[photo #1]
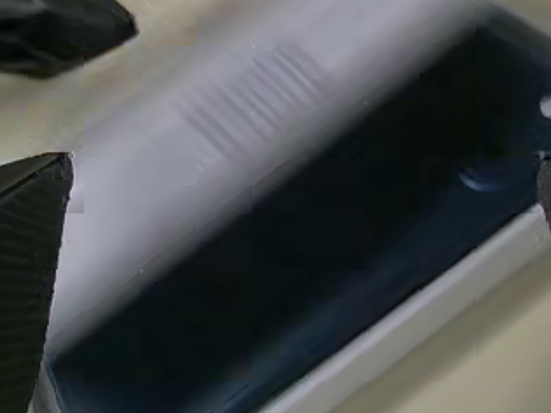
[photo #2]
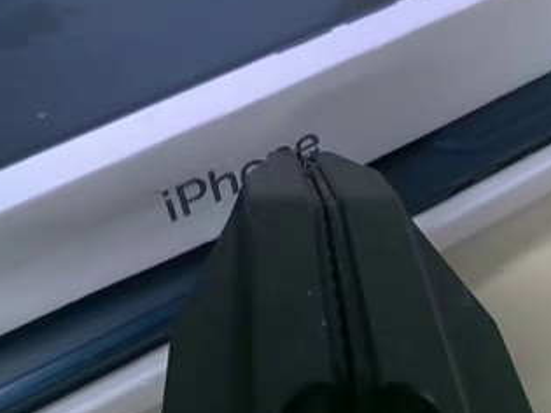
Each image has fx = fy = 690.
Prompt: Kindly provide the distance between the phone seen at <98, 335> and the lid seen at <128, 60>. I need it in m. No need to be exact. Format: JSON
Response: {"result_m": 0.04}

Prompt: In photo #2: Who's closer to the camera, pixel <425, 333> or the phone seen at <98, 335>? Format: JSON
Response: {"result": "pixel <425, 333>"}

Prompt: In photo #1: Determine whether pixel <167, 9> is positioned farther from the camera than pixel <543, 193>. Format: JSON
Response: {"result": true}

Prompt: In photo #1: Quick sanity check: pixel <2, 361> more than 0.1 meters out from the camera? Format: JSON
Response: {"result": false}

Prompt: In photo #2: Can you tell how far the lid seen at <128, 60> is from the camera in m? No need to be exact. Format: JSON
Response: {"result_m": 0.11}

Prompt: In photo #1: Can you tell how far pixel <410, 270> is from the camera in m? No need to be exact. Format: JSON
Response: {"result_m": 0.17}

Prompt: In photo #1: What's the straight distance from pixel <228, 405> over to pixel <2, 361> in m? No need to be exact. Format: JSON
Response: {"result_m": 0.10}

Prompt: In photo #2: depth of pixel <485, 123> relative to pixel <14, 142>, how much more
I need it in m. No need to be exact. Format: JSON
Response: {"result_m": 0.03}

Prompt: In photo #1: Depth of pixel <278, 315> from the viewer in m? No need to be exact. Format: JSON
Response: {"result_m": 0.17}

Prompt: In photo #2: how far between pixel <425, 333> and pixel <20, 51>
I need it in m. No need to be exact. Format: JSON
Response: {"result_m": 0.08}

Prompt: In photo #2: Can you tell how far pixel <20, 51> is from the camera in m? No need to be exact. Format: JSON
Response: {"result_m": 0.11}

